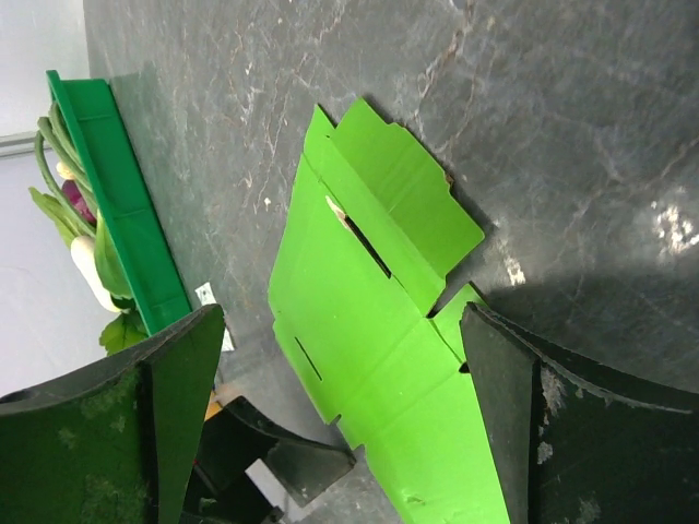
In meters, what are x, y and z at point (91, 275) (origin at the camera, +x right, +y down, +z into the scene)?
(-0.373, 0.019, 0.616)

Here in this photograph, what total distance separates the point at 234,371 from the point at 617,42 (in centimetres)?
48.9

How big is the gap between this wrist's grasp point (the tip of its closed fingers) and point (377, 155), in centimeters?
6.1

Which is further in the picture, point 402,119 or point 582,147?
point 402,119

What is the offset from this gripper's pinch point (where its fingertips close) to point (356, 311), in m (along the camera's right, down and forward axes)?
(0.007, 0.006, 0.062)

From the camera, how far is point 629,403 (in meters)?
0.065

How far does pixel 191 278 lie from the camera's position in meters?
0.523

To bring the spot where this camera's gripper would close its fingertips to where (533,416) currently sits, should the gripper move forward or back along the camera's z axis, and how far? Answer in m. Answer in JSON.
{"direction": "back", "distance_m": 0.053}

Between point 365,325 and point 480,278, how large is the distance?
0.078m

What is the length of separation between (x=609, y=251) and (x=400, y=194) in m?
0.072

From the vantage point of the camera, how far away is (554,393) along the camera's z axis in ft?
0.284

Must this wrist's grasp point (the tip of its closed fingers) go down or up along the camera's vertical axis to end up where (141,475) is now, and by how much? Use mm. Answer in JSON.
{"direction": "down", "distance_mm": 28}

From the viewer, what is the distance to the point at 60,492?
2.62 inches

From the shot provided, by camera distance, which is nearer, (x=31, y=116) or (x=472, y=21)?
(x=472, y=21)

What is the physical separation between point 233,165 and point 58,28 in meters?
0.482

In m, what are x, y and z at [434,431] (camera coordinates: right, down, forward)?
(0.039, 0.076, 0.192)

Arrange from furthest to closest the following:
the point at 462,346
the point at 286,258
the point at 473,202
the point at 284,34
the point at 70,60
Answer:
the point at 70,60 > the point at 286,258 > the point at 284,34 > the point at 462,346 > the point at 473,202

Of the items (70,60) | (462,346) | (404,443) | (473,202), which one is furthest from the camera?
(70,60)

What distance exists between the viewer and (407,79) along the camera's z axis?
0.463ft

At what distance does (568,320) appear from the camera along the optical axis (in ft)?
0.402

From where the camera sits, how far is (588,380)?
0.082 meters

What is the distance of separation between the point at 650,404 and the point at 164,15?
35.7cm

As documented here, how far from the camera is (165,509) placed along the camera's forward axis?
0.103 m

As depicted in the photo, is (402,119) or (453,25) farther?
(402,119)

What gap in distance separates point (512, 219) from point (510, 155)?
0.019 m

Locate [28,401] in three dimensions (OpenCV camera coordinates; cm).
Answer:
(-5.5, 2.4, 7.2)

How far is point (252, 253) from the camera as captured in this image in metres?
0.317
